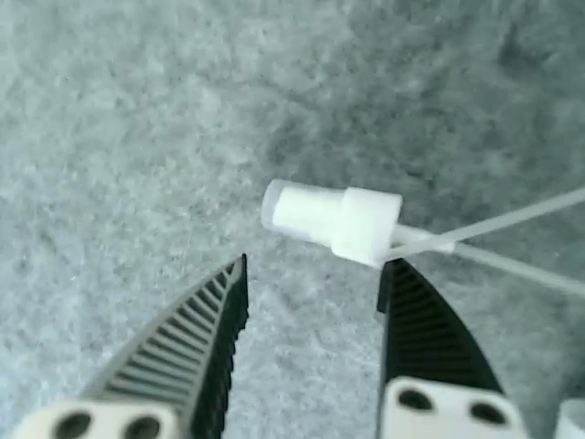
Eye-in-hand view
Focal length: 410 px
The spot at pixel (94,213) sits deeper in the scene than the spot at pixel (72,423), by eleven centimetres.
Ranking the spot at pixel (111,394) and the spot at pixel (437,307) by depth, the farther comes out as the spot at pixel (437,307).
The distance between the lens and the spot at pixel (160,354) is nine centimetres.
Relative to the camera, the spot at pixel (196,332) sits at a depth of ten centimetres.
From where the picture was taken, the spot at pixel (196,415) is about eight centimetres away.
